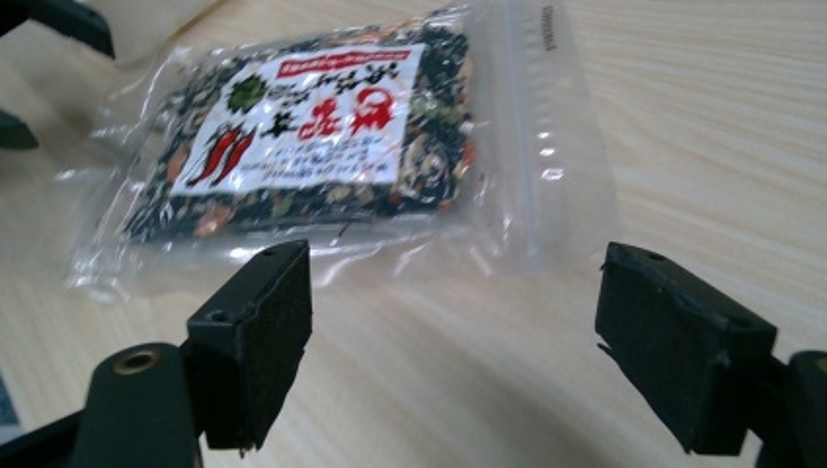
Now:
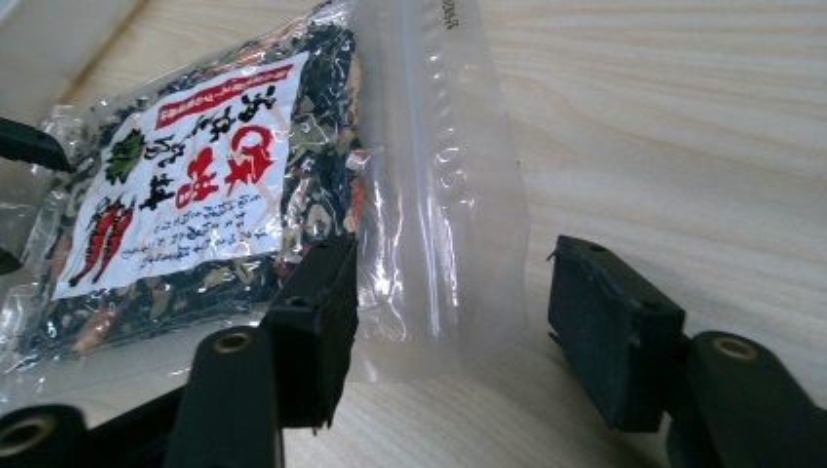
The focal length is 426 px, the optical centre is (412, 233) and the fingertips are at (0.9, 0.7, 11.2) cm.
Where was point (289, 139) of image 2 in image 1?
[410, 103]
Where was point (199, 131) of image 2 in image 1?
[323, 85]
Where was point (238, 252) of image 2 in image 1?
[360, 178]
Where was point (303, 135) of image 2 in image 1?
[421, 103]
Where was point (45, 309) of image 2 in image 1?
[160, 201]
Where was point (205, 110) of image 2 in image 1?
[327, 70]
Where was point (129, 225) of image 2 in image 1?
[249, 146]
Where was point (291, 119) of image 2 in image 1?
[412, 90]
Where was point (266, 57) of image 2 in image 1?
[384, 41]
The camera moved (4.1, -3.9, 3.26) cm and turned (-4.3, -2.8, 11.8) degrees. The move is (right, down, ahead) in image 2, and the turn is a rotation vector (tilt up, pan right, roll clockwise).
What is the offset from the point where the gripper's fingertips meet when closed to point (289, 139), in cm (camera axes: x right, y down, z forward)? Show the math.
Same point in image 1: (410, 103)
Lens distortion: small
With the camera's turn undone = (410, 103) rotated by (4.3, 2.8, -11.8) degrees = (400, 69)
Shift in x = 400 − 289 = 111 px
Pixels from centre = 400 − 412 = -12 px
Depth = (focal length × move right − pixels from centre × move ahead) ÷ shift = (426 × 4.1 − (-12) × 3.26) ÷ 111 = (1746.6 − (-39.12)) ÷ 111 = 1785.72 ÷ 111 = 16.1 cm
Right of the camera = (x − centre x) × depth ÷ focal length = (289 − 412) × 16.1 ÷ 426 = -4.6 cm
Down from the camera = (y − centre y) × depth ÷ focal length = (139 − 233) × 16.1 ÷ 426 = -3.6 cm
From the fingertips = (right, down, depth) − fingertips = (-4.6, -3.6, 16.1) − (0.9, 0.7, 11.2) = (-5.5, -4.3, 4.9) cm
Between the fingers? no
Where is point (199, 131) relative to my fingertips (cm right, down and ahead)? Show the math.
Same point in image 1: (323, 85)
Lens distortion: small
With the camera's turn undone = (323, 85) rotated by (4.3, 2.8, -11.8) degrees = (310, 70)
Shift in x = 310 − 199 = 111 px
Pixels from centre = 310 − 412 = -102 px
Depth = (focal length × move right − pixels from centre × move ahead) ÷ shift = (426 × 4.1 − (-102) × 3.26) ÷ 111 = (1746.6 − (-332.52)) ÷ 111 = 2079.12 ÷ 111 = 18.7 cm
Right of the camera = (x − centre x) × depth ÷ focal length = (199 − 412) × 18.7 ÷ 426 = -9.3 cm
Down from the camera = (y − centre y) × depth ÷ focal length = (131 − 233) × 18.7 ÷ 426 = -4.5 cm
From the fingertips = (right, down, depth) − fingertips = (-9.3, -4.5, 18.7) − (0.9, 0.7, 11.2) = (-10.2, -5.2, 7.5) cm
Between the fingers? no
